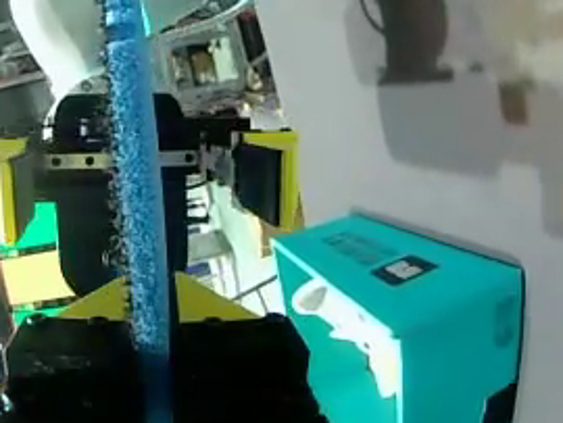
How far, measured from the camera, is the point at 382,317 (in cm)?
35.9

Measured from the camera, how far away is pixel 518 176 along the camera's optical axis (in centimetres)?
34.0

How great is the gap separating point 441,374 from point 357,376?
426 mm

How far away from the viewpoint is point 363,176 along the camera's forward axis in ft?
2.080

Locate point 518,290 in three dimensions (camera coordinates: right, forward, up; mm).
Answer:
(217, 358, -81)

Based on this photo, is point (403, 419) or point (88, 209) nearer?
point (88, 209)

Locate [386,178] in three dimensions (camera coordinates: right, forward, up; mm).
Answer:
(138, 567, 39)

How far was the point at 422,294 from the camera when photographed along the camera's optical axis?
1.242 feet

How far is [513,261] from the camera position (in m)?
0.370

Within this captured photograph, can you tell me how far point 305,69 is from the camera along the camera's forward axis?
726 millimetres

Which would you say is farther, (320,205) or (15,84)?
(15,84)

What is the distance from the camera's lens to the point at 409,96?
1.519 feet

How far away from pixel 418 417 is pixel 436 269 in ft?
0.471

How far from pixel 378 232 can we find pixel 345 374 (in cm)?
30.4

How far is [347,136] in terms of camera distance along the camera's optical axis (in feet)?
2.130

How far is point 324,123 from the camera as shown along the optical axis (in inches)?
28.30

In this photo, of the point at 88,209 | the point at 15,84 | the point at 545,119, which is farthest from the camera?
the point at 15,84

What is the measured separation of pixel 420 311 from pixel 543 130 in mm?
170

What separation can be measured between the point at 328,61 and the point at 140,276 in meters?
0.607

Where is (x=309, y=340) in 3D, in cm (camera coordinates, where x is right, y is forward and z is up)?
(5.3, 70.8, -21.3)

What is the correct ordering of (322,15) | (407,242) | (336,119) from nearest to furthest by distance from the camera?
(407,242) → (322,15) → (336,119)

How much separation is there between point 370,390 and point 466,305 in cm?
41.1

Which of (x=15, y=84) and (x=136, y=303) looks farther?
(x=15, y=84)
